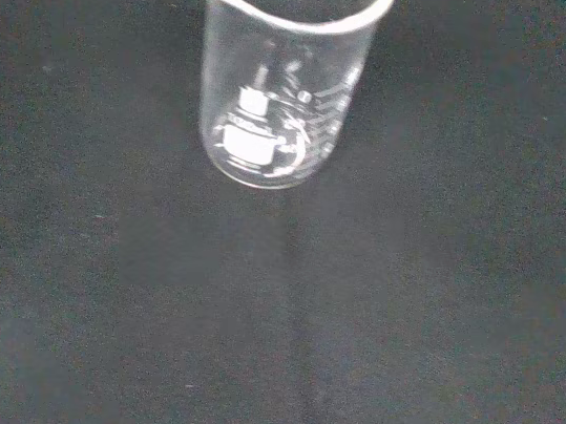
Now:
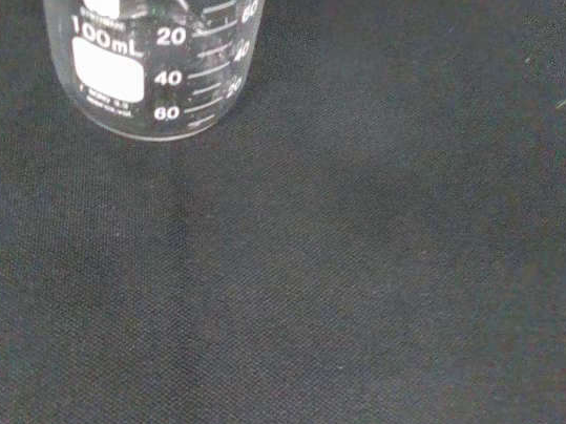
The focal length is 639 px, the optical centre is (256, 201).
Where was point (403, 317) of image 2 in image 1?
[453, 311]
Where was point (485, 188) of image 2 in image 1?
[512, 218]
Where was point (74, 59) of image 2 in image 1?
[223, 136]
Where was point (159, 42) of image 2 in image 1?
[284, 127]
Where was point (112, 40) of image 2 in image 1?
[256, 127]
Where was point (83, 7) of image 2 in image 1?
[238, 108]
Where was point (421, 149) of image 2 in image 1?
[463, 190]
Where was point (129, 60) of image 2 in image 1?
[265, 139]
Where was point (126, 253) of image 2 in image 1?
[259, 267]
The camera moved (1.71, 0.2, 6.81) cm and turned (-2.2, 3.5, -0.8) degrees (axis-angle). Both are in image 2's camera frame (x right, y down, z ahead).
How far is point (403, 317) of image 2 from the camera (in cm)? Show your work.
Same point in image 1: (453, 311)
Lens distortion: small
With the camera's turn undone = (453, 311) rotated by (2.2, -3.5, 0.8) degrees = (409, 287)
Parallax in y = 287 − 317 = -30 px
Pixels from centre = 287 − 201 = 86 px
Depth = (focal length × move down − pixels from centre × move ahead) / parallax = (639 × 0.2 − 86 × 6.81) / (-30) = (127.8 − 585.66) / (-30) = -457.86 / (-30) = 15.3 cm
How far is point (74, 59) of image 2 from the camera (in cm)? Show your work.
Same point in image 1: (223, 136)
Lens distortion: small
With the camera's turn undone = (223, 136) rotated by (2.2, -3.5, 0.8) degrees = (185, 110)
Parallax in x = 185 − 74 = 111 px
Pixels from centre = 185 − 256 = -71 px
Depth = (focal length × move right − pixels from centre × move ahead) / parallax = (639 × 1.71 − (-71) × 6.81) / 111 = (1092.69 − (-483.51)) / 111 = 1576.2 / 111 = 14.2 cm
